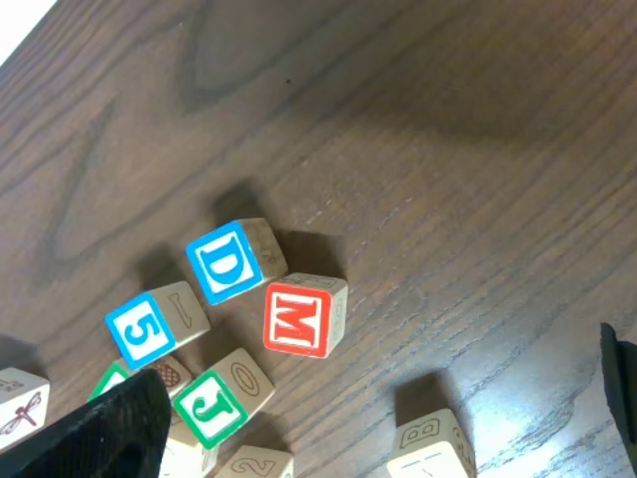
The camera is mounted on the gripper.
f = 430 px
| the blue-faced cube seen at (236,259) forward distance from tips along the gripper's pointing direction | 9.8 cm |
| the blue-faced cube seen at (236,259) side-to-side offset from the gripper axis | left by 6.1 cm |
